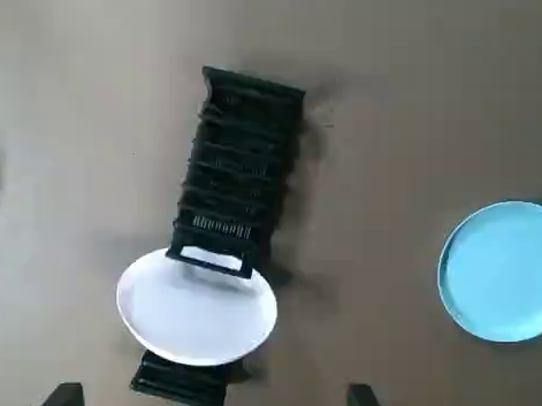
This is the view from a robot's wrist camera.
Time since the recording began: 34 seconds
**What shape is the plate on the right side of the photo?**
It is round, with part of it cut off by the photo's edge.

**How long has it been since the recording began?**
34 seconds.

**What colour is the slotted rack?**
The rack is black.

**depth of the blue plate at column 512, row 268**
The blue plate at column 512, row 268 sits about 59.6 cm away.

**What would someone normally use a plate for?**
Serving or eating food.

